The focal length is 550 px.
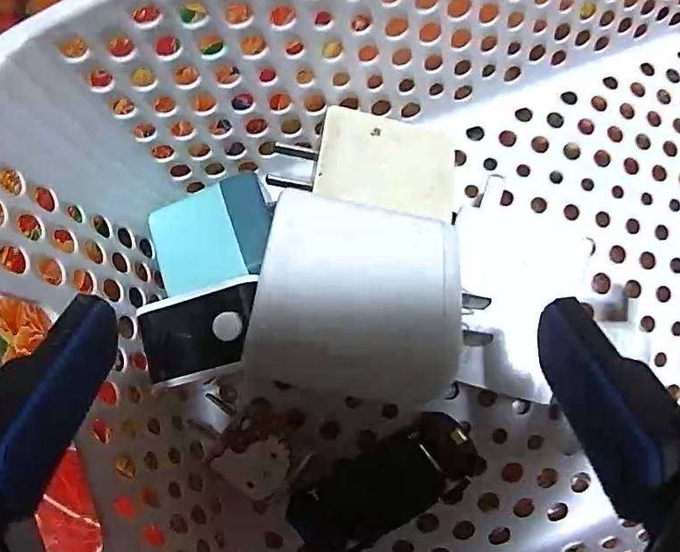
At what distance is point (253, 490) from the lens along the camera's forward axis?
19.9 cm

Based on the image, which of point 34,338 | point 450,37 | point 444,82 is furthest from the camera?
point 34,338

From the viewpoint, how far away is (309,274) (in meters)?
0.16

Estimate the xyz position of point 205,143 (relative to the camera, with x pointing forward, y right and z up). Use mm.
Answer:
(194, -50, 48)

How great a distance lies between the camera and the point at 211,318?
17.7 centimetres

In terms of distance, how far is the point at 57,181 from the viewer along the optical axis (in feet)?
0.50

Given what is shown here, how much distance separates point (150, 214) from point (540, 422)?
177 millimetres

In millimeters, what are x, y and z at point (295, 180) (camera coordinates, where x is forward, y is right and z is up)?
(212, -18, 37)

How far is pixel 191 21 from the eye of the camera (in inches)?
5.60

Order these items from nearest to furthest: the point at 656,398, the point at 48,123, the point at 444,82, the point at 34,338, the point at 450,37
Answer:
the point at 656,398
the point at 48,123
the point at 450,37
the point at 444,82
the point at 34,338

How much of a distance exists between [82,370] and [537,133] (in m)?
0.20

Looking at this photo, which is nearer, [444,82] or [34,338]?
[444,82]

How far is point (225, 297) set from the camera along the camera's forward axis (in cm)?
17.8

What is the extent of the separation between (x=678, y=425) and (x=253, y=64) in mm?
153

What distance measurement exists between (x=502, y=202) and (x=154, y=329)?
145 millimetres

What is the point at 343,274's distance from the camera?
16.4cm

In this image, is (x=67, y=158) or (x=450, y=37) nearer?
(x=67, y=158)

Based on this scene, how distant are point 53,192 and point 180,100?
0.05 metres

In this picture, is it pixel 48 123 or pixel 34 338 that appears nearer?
pixel 48 123

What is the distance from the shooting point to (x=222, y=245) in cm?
20.2

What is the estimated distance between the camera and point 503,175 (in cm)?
21.9

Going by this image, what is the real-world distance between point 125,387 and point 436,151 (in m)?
0.14

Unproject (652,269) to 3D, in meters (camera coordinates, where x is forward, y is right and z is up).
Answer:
(0.203, 0.130, -0.004)
